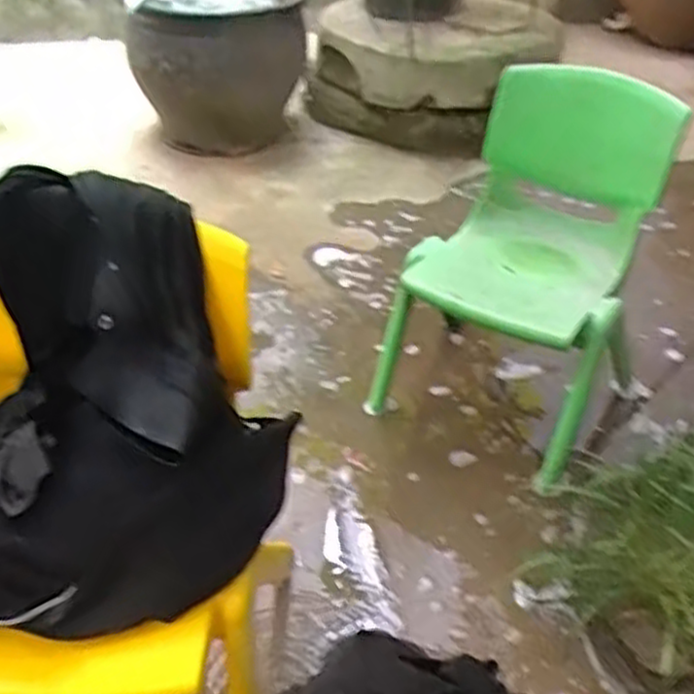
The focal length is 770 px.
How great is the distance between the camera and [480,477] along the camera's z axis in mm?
1098

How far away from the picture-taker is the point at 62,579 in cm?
59.4

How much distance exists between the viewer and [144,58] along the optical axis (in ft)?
5.36

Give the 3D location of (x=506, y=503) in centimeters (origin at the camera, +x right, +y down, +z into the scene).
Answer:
(21.7, 21.3, 104.8)

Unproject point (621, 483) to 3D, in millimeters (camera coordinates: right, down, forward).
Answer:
(356, 177, 1003)

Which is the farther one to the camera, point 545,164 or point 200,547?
point 545,164

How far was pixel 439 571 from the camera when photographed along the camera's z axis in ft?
3.23

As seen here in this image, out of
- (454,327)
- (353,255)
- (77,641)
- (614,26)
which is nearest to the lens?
(77,641)

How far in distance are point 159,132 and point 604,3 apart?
142.9 centimetres

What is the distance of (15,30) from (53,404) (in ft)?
7.23

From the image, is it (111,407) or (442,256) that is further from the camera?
(442,256)

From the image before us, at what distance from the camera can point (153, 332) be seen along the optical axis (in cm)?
59.4

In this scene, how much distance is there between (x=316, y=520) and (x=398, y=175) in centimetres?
88.3

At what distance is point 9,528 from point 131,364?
16.0cm

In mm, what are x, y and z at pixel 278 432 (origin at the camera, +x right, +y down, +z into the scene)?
(-63, 79, 711)

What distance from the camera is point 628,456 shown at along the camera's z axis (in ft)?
3.69

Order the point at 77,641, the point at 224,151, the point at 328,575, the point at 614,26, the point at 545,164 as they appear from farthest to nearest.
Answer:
the point at 614,26
the point at 224,151
the point at 545,164
the point at 328,575
the point at 77,641

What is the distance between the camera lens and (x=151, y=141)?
1.88 m

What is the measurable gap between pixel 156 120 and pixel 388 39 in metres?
0.58

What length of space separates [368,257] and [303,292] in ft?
0.54

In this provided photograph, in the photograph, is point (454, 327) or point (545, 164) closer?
point (545, 164)

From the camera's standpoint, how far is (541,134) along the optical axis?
3.542ft

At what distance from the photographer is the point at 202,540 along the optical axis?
637 mm
